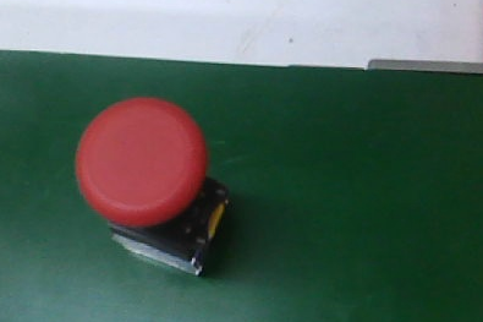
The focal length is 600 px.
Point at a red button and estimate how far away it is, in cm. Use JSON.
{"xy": [141, 151], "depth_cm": 16.9}
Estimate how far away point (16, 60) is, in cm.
26.8
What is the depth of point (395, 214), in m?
0.23
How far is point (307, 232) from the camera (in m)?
0.23
